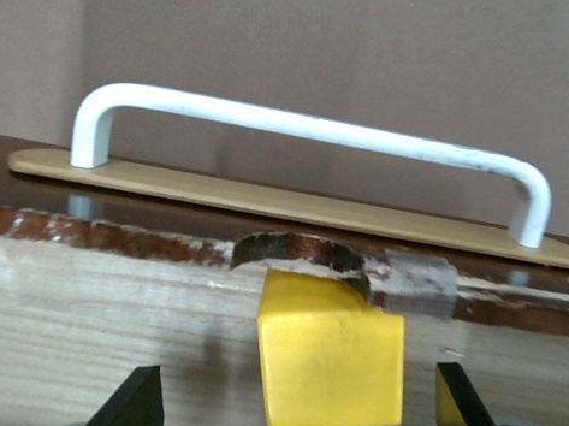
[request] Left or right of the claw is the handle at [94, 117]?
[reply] Left
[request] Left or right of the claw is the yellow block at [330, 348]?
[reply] Right
